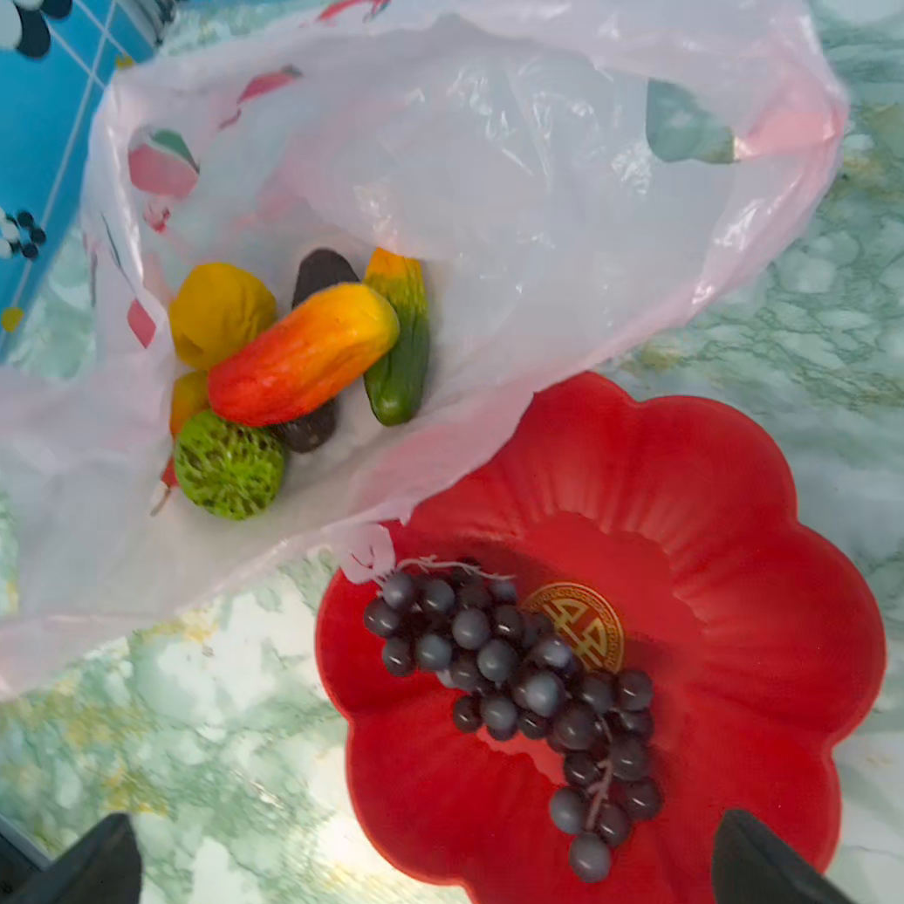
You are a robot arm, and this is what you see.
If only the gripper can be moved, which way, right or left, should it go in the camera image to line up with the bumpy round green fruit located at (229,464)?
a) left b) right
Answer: a
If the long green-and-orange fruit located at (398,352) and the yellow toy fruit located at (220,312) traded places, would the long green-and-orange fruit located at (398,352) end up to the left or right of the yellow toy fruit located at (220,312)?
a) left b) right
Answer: a
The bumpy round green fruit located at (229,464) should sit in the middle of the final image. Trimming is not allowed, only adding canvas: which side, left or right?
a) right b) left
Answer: b
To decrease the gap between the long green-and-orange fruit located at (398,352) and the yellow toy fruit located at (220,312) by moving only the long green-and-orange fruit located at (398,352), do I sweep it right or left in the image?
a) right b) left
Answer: b
